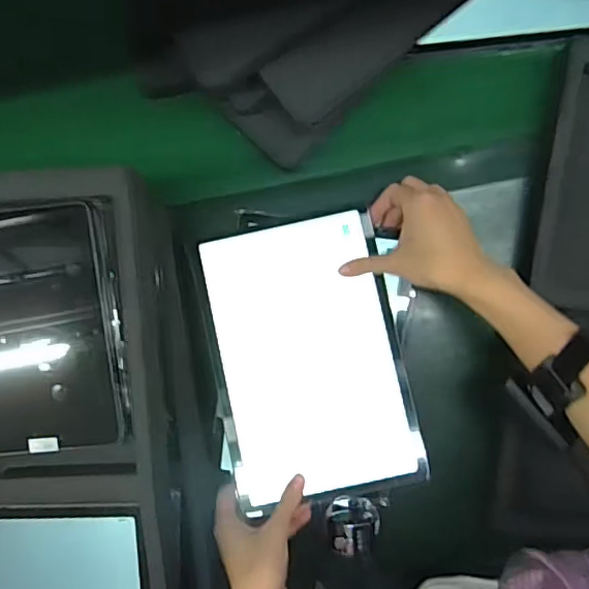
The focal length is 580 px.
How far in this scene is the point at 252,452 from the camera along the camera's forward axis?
50.1 centimetres

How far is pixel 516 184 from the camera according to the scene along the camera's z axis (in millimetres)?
552

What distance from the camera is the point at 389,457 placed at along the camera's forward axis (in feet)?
1.623

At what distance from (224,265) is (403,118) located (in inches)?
8.55

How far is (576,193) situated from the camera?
20.85 inches

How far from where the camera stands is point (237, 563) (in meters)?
0.431

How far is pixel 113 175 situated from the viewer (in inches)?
15.44

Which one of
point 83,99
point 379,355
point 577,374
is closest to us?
point 577,374

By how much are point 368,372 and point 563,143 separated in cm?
26.3

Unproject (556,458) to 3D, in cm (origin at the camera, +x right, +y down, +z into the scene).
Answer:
(22.5, 14.1, 47.6)

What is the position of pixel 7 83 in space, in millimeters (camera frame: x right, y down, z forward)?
(-317, -230, 684)

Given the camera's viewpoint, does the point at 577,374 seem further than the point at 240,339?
No

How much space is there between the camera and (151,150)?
1.930ft

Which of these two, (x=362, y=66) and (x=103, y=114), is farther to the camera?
(x=103, y=114)

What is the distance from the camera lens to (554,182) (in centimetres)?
51.7

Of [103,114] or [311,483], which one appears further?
[103,114]

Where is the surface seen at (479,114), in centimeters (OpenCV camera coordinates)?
(16.8, -16.0, 53.9)

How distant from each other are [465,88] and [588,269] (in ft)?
0.651

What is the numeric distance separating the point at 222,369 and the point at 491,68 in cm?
35.7

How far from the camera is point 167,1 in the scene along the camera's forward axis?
0.566 metres

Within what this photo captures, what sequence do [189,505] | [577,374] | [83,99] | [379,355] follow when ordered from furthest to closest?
[83,99]
[379,355]
[189,505]
[577,374]

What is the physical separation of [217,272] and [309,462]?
7.50 inches

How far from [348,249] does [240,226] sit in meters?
0.104
